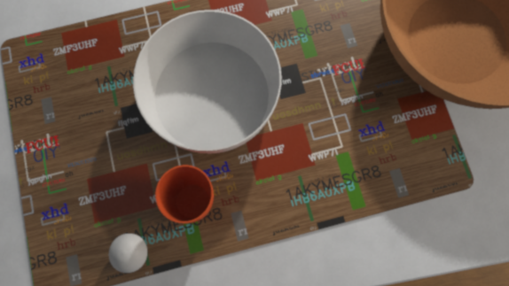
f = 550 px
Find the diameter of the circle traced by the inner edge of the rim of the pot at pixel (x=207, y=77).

15 centimeters

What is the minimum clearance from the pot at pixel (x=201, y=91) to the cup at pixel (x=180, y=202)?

2 centimeters

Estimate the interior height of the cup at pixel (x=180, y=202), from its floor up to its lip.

8 centimeters

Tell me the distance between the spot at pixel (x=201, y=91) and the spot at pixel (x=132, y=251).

19 centimeters

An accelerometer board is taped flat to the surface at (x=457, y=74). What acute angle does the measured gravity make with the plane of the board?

90 deg

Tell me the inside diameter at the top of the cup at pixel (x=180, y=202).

5 centimeters

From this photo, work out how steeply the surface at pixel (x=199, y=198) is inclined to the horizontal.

0 deg

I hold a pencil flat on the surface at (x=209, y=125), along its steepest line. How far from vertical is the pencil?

90 deg

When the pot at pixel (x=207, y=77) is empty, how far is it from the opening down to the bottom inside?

7 centimeters

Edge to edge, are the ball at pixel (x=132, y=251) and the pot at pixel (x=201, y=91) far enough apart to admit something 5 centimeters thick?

Yes

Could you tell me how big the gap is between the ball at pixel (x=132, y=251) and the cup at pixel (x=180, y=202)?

4 centimeters

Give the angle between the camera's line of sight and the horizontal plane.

79 deg

